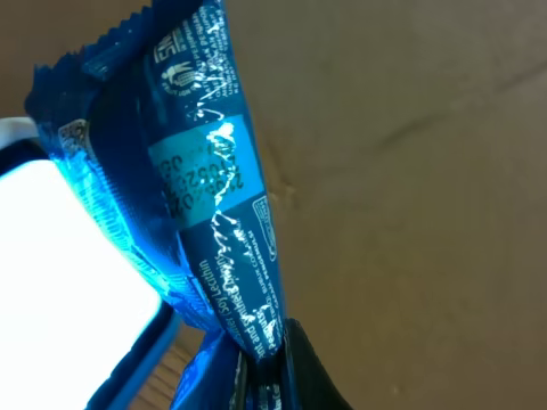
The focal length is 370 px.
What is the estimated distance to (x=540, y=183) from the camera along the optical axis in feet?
0.657

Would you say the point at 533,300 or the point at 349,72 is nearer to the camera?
the point at 349,72

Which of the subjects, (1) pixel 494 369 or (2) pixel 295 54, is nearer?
(2) pixel 295 54

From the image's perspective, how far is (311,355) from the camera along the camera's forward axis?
0.237ft

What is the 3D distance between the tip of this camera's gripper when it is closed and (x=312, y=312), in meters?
0.169

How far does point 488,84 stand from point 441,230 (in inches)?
3.29

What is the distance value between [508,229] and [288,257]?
0.129 meters

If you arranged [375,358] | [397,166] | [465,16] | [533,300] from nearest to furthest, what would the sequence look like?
1. [465,16]
2. [397,166]
3. [533,300]
4. [375,358]

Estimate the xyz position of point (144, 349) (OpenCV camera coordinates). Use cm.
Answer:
(-4.1, 4.5, 11.4)

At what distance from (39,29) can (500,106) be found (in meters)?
0.220

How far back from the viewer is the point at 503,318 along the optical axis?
10.00 inches

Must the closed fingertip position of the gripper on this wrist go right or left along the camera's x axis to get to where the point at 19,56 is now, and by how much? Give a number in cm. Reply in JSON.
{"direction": "left", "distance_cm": 11.8}

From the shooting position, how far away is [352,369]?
0.946ft

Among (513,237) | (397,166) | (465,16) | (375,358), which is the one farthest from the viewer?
(375,358)

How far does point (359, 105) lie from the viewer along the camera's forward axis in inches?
7.11

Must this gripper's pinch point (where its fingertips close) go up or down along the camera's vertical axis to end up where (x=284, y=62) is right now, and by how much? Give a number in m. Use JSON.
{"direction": "up", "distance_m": 0.101}

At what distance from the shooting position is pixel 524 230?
0.216m

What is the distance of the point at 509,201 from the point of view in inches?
8.12

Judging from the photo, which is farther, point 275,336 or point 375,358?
point 375,358

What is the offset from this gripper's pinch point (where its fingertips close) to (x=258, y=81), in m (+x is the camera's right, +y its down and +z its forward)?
(-0.005, -0.093, 0.081)

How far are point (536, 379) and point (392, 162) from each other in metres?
0.231

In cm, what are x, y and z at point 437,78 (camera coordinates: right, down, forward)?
(7.6, -5.9, 17.3)

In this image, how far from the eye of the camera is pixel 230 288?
76mm

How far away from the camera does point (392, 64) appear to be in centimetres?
17.0

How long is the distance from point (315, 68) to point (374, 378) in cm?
24.3

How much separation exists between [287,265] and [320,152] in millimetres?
80

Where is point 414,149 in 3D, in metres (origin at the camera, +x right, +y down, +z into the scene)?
(0.072, -0.028, 0.192)
